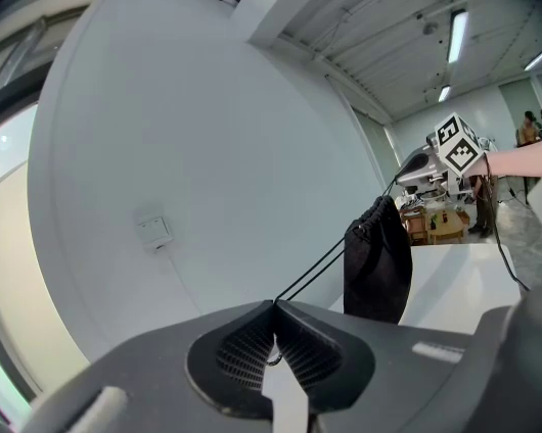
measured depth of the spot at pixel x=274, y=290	568 millimetres.
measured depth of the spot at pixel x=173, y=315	370 millimetres.
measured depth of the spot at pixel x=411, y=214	1799 millimetres.
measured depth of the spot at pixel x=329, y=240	814 millimetres.
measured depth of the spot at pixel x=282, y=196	686 millimetres.
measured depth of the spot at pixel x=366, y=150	1546 millimetres.
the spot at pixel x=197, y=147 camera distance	512 millimetres.
